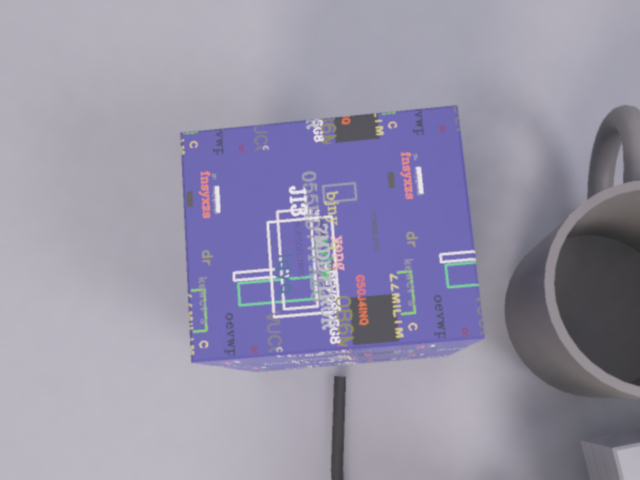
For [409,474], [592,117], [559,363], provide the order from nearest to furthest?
[559,363]
[409,474]
[592,117]

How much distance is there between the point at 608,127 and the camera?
0.294 m

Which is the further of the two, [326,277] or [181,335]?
[181,335]

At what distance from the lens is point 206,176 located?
22.7 centimetres

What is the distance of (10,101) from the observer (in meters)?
0.365

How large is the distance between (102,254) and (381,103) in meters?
0.139

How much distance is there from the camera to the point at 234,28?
0.364 meters

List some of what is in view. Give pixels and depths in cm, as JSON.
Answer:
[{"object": "box", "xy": [329, 242], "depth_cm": 22.1}]

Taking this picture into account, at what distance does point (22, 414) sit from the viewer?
33.8 cm

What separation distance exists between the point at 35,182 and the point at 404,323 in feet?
0.695

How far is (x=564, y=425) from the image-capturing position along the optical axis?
32.2 centimetres

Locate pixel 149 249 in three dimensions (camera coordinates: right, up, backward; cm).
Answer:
(-7.4, -0.4, -34.8)

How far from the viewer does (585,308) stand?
12.83 inches

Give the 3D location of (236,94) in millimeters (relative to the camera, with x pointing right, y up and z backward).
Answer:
(-37, 65, -358)

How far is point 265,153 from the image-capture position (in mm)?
227

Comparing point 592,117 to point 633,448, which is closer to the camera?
point 633,448

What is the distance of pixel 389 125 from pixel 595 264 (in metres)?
0.145

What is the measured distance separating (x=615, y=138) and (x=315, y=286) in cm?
14.7
